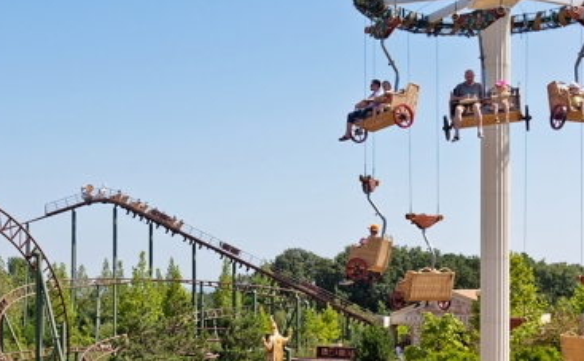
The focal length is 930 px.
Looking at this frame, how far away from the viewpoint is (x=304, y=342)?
6122 cm

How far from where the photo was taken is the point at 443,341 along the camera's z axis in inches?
1641

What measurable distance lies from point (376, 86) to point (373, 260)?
120 inches

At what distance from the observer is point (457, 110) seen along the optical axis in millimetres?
14840

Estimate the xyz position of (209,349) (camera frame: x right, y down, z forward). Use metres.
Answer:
(-3.96, 8.12, 44.85)

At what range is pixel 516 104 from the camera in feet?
48.8

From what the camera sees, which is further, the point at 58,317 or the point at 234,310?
the point at 58,317

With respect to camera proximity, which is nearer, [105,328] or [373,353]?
[373,353]

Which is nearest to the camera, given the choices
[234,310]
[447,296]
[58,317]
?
[447,296]

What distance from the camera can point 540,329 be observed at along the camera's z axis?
121 ft

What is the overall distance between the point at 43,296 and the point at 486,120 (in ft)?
72.7

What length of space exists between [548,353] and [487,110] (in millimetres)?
17605

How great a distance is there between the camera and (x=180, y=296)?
50676mm

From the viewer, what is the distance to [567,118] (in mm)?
14950

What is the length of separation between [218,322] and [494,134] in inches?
1323

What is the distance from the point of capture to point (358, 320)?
5761 centimetres

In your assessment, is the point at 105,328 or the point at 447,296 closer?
the point at 447,296

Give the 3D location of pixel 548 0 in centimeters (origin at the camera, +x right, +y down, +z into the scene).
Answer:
(442, -309, 1606)

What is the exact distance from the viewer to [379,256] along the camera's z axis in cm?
1640

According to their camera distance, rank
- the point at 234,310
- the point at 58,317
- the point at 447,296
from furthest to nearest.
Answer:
1. the point at 58,317
2. the point at 234,310
3. the point at 447,296

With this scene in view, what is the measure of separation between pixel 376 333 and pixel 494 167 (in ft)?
128

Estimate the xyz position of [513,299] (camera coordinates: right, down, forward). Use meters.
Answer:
(9.95, 5.36, 41.42)

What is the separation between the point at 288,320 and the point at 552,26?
43.3 metres
